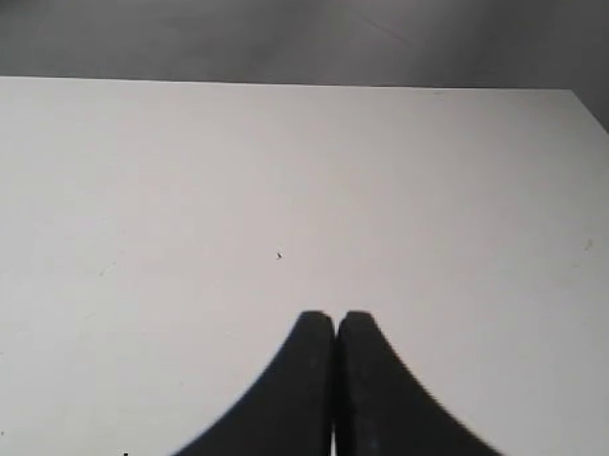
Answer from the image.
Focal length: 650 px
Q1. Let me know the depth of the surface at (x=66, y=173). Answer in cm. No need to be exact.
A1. 52 centimeters

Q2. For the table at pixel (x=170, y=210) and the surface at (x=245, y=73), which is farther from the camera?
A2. The surface at (x=245, y=73)

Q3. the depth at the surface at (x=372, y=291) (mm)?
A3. 409 millimeters

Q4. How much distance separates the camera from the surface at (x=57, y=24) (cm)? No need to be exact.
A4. 86 centimeters

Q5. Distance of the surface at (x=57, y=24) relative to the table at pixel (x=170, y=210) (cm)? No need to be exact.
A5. 51 centimeters

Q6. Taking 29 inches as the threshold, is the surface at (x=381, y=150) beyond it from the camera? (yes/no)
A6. No

